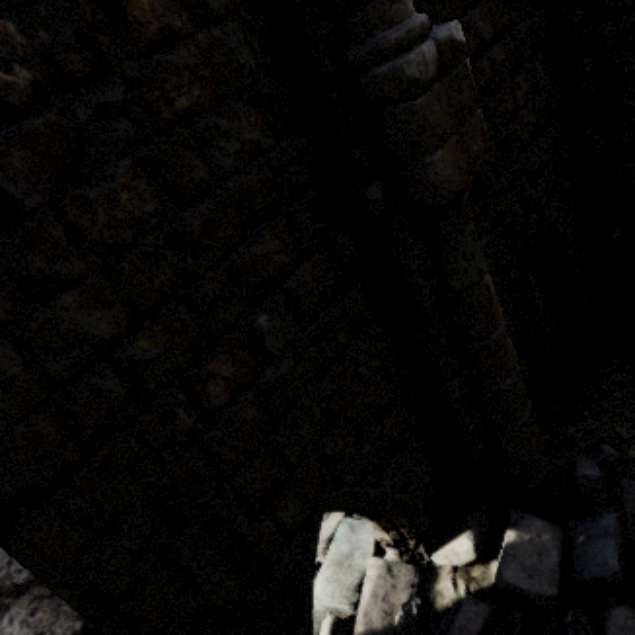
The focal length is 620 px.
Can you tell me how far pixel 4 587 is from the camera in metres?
1.34

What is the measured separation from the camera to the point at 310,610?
5.50 m

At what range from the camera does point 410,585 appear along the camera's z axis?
6.60m

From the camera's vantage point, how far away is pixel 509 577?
6.08 metres

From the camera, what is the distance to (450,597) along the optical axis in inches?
254

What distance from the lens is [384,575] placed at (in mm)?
6684
